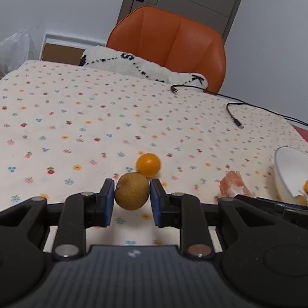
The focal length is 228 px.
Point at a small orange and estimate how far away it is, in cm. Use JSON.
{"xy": [148, 165], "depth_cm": 22.3}
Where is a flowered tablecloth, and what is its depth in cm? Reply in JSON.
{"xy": [44, 140], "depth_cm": 23.3}
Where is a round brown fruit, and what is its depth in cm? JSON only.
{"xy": [131, 191], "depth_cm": 14.3}
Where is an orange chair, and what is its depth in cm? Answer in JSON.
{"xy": [166, 43], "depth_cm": 88.4}
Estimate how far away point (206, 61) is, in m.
0.837
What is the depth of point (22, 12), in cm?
133.0
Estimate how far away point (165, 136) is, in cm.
31.1
